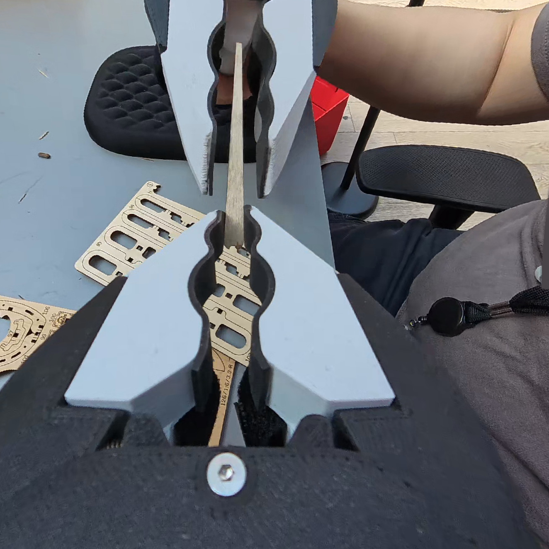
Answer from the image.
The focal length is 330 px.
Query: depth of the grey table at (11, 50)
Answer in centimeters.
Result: The grey table at (11, 50) sits about 28.6 centimeters away.
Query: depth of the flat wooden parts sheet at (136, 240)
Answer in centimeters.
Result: The flat wooden parts sheet at (136, 240) sits about 23.4 centimeters away.
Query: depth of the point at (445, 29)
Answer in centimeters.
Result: The point at (445, 29) sits about 28.7 centimeters away.
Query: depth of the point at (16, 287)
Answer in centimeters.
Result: The point at (16, 287) sits about 21.2 centimeters away.
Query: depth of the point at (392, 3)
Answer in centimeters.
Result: The point at (392, 3) sits about 167.2 centimeters away.
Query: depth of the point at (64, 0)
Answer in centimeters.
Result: The point at (64, 0) sits about 32.1 centimeters away.
